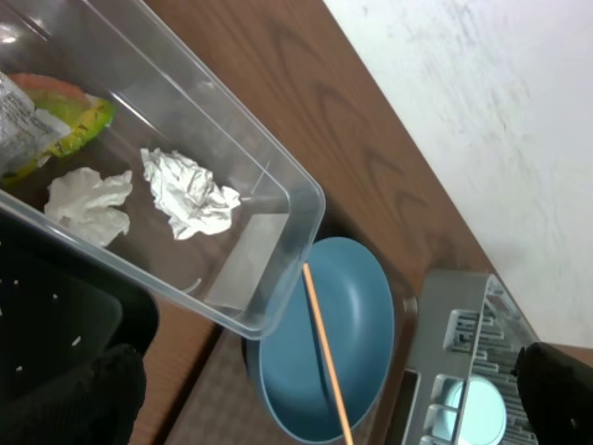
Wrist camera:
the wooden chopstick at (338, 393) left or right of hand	Right.
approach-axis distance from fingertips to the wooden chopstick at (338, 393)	24.4cm.
